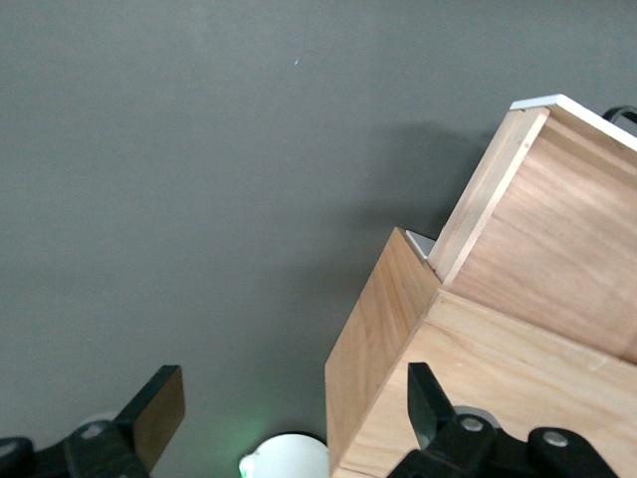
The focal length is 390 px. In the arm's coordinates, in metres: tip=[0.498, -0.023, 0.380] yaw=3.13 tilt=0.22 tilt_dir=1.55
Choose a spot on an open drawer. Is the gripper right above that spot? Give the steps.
Open drawer: at (558, 239)
Spot straight below the gripper: (313, 201)
Gap right in the picture ≈ 0.280 m
Gap up in the picture ≈ -0.026 m
Picture right, in the arm's axes = (cos(yaw), sin(yaw)) = (cos(3.13), sin(3.13)) = (-1.000, 0.012)
Picture up, in the arm's axes = (-sin(yaw), cos(yaw)) = (-0.012, -1.000)
Move = gap right · picture right + gap up · picture up = 0.280 · (-1.000, 0.012) + (-0.026) · (-0.012, -1.000) = (-0.280, 0.029) m
New position = tip + move = (0.498, -0.023) + (-0.280, 0.029) = (0.218, 0.006) m
Length of the move = √((-0.280)² + 0.029²) = 0.281 m
Lined up (within 0.02 m)? 0.281 ≥ 0.02, so no
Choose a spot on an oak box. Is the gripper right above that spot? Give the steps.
Oak box: at (383, 339)
Spot straight below the gripper: (313, 201)
Gap right in the picture ≈ 0.077 m
Gap up in the picture ≈ -0.127 m
Picture right, in the arm's axes = (cos(yaw), sin(yaw)) = (cos(3.13), sin(3.13)) = (-1.000, 0.012)
Picture up, in the arm's axes = (-sin(yaw), cos(yaw)) = (-0.012, -1.000)
Move = gap right · picture right + gap up · picture up = 0.077 · (-1.000, 0.012) + (-0.127) · (-0.012, -1.000) = (-0.075, 0.128) m
New position = tip + move = (0.498, -0.023) + (-0.075, 0.128) = (0.423, 0.105) m
Length of the move = √((-0.075)² + 0.128²) = 0.148 m
Lined up (within 0.02 m)? 0.148 ≥ 0.02, so no
